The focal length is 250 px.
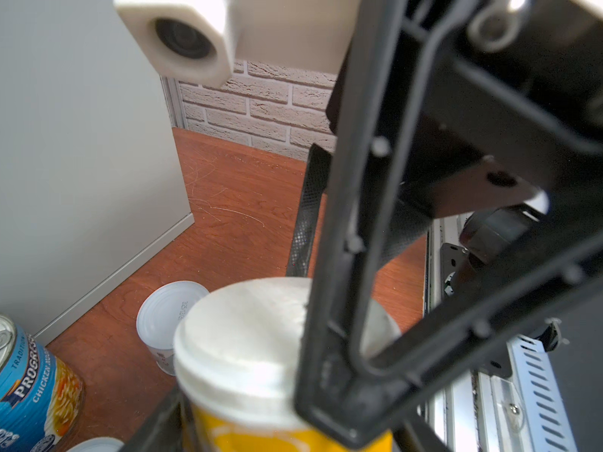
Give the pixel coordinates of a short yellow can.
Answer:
(241,344)

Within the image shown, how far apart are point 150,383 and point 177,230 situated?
0.722 feet

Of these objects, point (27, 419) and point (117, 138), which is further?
point (117, 138)

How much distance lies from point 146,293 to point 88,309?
68mm

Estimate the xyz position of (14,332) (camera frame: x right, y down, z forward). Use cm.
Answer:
(-22.0, 7.6, 17.6)

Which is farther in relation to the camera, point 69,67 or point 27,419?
point 69,67

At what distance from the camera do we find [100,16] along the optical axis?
0.233 m

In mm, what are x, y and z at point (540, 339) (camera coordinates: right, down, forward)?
(309, 138, 348)

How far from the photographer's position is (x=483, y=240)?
289 millimetres

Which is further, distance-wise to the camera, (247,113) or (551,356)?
(247,113)

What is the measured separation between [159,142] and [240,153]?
32.3 centimetres

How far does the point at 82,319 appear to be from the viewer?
298 millimetres

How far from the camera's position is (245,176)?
0.574 m

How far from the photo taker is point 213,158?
61.9 centimetres

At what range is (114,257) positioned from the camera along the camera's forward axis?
0.320 m

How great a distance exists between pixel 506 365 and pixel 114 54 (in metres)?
0.535

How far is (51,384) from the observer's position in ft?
0.645

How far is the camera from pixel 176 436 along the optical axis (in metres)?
0.061
